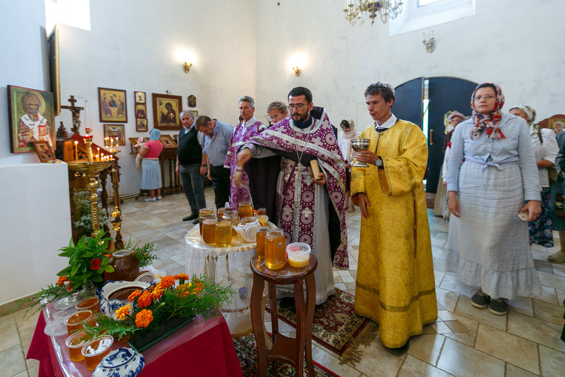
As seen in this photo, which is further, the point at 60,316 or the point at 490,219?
the point at 490,219

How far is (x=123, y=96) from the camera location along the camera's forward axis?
7105 millimetres

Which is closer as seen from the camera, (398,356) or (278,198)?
(398,356)

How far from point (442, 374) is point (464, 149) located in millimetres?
1920

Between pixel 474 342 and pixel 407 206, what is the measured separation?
1.22 m

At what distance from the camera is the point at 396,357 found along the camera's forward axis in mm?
2060

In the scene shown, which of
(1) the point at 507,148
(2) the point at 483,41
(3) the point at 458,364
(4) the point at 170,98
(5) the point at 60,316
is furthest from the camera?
(4) the point at 170,98

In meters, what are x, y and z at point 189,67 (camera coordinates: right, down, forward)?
(-2.72, -3.54, 8.39)

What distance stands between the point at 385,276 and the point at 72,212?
3670mm

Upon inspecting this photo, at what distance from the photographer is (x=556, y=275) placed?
10.9 feet

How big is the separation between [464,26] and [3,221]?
7785 millimetres

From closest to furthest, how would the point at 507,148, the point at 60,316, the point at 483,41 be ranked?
1. the point at 60,316
2. the point at 507,148
3. the point at 483,41

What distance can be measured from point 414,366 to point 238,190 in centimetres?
227

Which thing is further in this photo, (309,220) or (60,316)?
(309,220)

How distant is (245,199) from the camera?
3.28 m

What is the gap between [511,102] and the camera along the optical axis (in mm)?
5365

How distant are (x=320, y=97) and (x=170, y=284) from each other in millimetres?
7832

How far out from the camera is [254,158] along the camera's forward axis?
2.55 meters

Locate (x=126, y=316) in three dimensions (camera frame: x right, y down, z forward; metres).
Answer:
(-0.68, 0.56, 1.25)

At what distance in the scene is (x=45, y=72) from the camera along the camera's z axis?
311 centimetres

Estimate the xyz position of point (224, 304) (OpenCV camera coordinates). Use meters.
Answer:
(-0.39, 0.77, 1.92)

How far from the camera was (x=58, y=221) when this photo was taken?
9.39 feet

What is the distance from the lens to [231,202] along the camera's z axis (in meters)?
3.30
